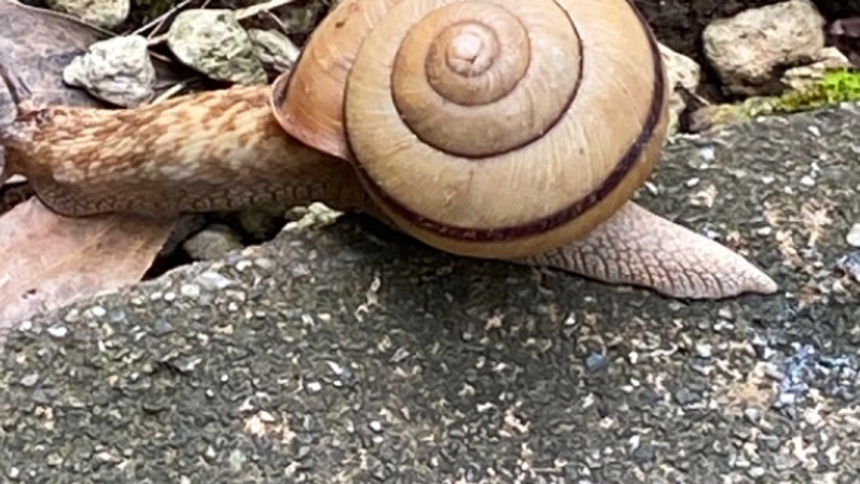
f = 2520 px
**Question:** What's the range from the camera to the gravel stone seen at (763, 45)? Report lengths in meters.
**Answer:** 0.274

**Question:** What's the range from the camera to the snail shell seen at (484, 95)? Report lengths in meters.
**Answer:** 0.242

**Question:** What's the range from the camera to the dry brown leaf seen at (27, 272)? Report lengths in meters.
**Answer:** 0.267

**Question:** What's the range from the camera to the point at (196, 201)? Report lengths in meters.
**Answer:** 0.265

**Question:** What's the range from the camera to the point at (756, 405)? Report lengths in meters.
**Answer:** 0.251

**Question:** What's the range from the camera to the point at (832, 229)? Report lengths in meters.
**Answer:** 0.257

